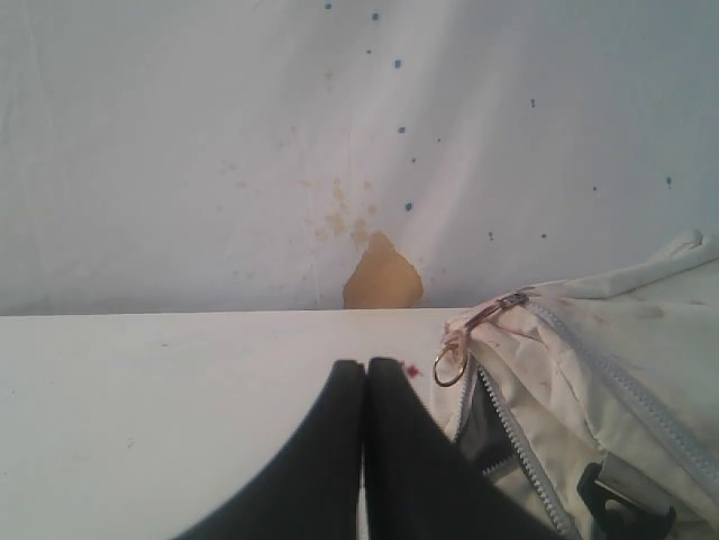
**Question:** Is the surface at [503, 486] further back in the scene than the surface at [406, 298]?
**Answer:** no

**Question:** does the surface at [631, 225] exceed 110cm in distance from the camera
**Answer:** no

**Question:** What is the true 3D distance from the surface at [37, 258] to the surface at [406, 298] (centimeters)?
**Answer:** Estimated: 55.0cm.

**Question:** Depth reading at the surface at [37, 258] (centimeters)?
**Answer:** 82.8cm or so.

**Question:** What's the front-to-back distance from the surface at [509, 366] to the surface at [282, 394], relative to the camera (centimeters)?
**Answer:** I'd say 24.0cm.

